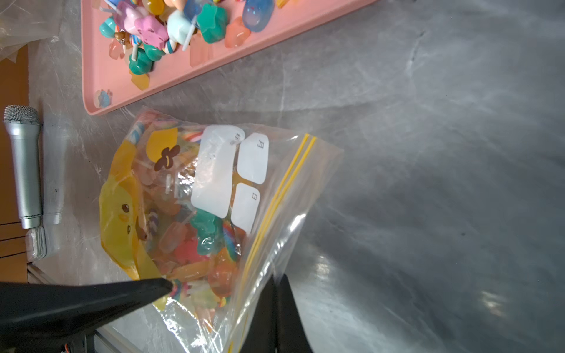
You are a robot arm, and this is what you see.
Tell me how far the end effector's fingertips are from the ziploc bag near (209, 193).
About 6.6 cm from the ziploc bag near (209, 193).
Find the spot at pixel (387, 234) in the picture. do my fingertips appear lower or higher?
In the picture, the fingertips appear lower than the spot at pixel (387, 234).
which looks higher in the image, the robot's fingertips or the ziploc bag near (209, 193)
The ziploc bag near (209, 193) is higher in the image.
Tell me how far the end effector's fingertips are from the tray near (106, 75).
About 31.6 cm from the tray near (106, 75).
